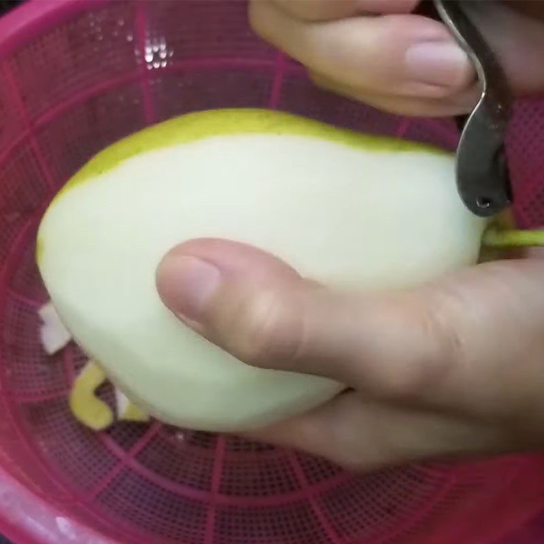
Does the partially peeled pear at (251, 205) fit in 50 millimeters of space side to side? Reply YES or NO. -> NO
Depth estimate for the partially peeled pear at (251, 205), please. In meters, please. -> 0.304
